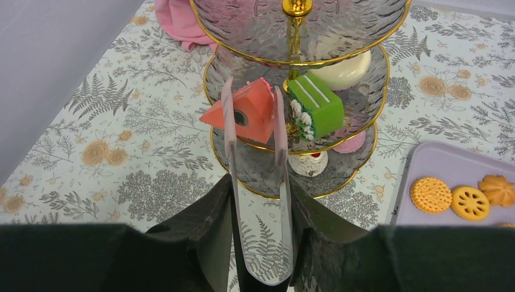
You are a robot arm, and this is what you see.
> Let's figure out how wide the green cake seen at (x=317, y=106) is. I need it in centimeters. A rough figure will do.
Maybe 4 cm.
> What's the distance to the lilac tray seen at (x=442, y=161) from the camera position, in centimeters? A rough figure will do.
Looks like 37 cm.
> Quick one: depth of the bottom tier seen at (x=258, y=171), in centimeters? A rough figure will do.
39 cm or so.
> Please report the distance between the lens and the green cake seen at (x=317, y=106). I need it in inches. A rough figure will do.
Roughly 9 in.
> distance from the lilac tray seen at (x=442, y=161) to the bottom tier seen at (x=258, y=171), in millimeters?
~260 mm
